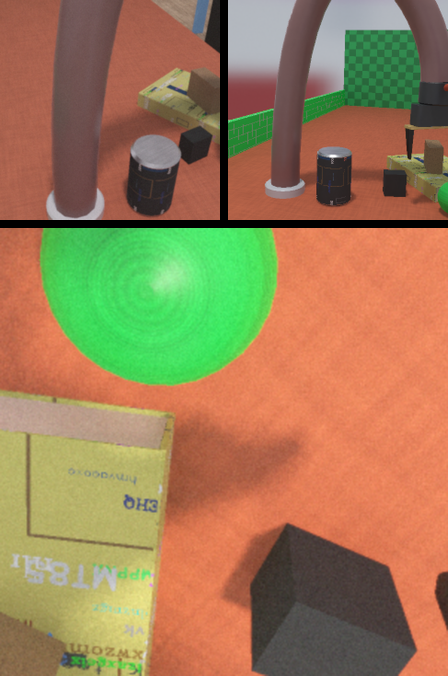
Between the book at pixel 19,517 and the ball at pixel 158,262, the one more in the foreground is the ball.
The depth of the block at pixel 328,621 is 0.23 m.
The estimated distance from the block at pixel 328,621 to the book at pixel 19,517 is 0.11 m.
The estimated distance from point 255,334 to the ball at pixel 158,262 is 0.04 m.
